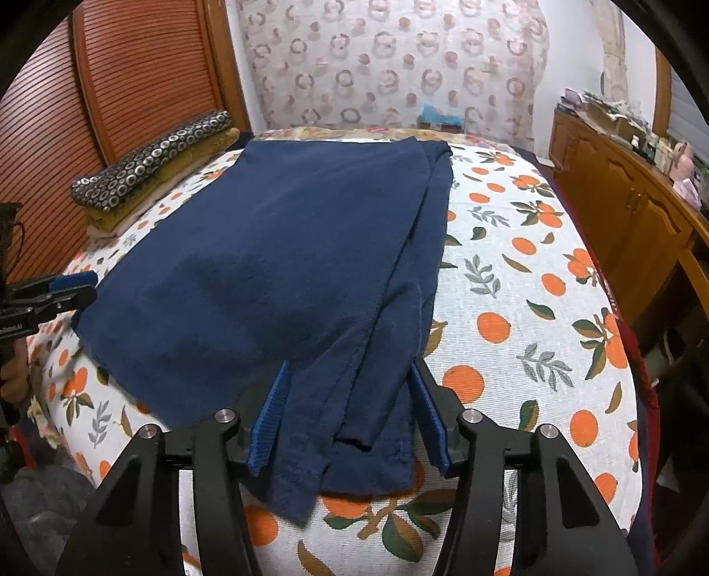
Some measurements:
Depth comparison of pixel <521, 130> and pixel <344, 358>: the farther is pixel <521, 130>.
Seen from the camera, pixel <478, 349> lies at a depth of 13.0 cm.
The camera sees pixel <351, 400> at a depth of 11.0 cm.
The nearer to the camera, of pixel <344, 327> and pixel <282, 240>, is pixel <344, 327>.
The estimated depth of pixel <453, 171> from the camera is 27.0 cm.
